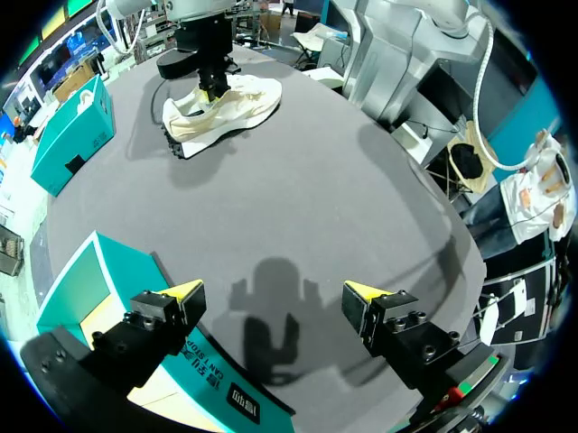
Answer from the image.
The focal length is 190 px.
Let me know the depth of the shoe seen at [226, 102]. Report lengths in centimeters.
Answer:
roughly 29.8cm
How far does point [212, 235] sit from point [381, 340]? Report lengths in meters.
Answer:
roughly 0.280m
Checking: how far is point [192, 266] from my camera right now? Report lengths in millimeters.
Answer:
roughly 271mm
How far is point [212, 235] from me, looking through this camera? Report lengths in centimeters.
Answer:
roughly 29.3cm
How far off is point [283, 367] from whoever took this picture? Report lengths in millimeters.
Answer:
roughly 227mm
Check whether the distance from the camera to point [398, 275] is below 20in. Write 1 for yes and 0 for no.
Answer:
1
